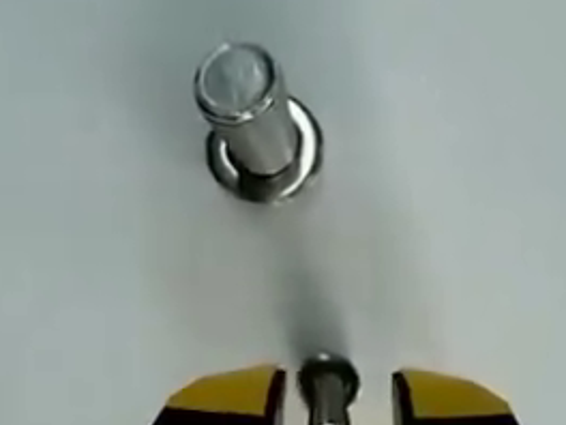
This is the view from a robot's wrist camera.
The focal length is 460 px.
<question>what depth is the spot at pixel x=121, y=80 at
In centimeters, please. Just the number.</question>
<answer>16.5</answer>
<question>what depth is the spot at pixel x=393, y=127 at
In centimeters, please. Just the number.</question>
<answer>15.3</answer>
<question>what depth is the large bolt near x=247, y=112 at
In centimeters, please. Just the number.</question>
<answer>9.0</answer>
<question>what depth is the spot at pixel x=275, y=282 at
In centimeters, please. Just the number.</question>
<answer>15.0</answer>
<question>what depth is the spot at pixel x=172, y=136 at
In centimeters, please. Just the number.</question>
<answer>16.0</answer>
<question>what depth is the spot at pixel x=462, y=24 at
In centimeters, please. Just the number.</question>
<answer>15.6</answer>
